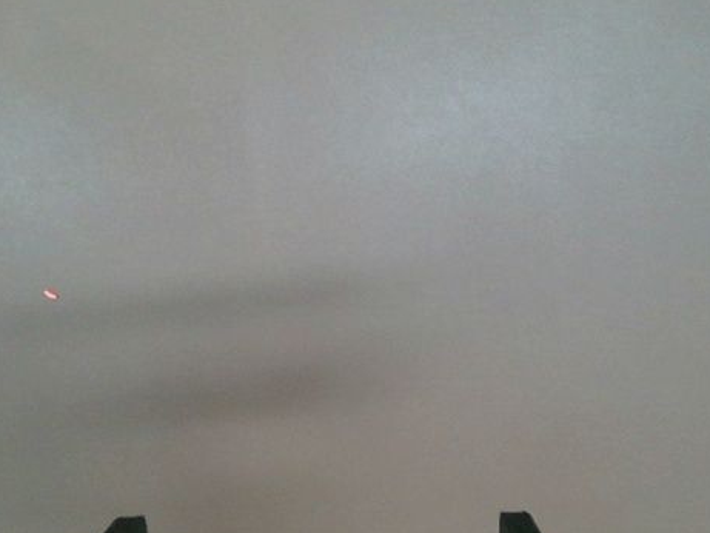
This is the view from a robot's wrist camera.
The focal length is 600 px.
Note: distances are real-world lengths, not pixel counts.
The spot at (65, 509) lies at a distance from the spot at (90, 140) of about 16.3 in.
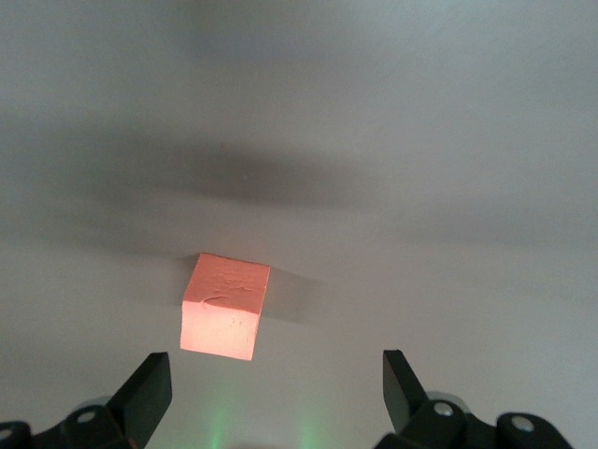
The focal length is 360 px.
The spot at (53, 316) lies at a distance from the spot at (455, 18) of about 18.0 in.
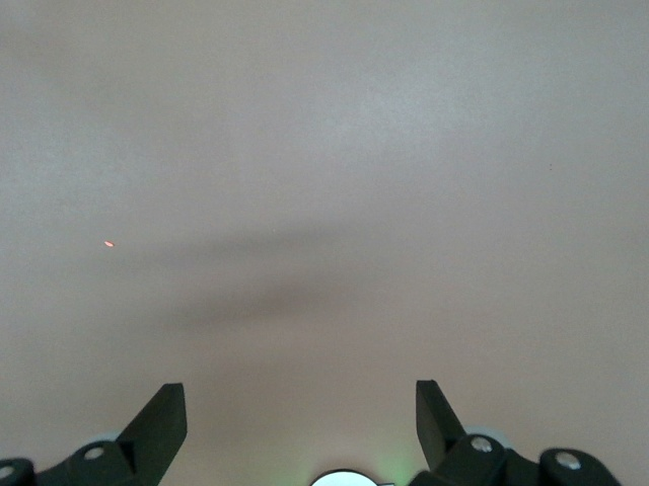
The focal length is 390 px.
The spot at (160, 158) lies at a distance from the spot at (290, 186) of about 8.1 in.
